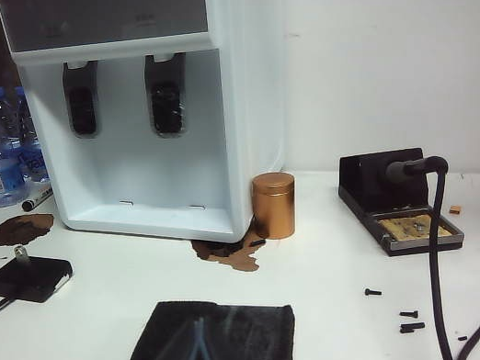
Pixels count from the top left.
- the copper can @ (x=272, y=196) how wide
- 4.4 centimetres
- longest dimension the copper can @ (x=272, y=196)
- 7.4 centimetres
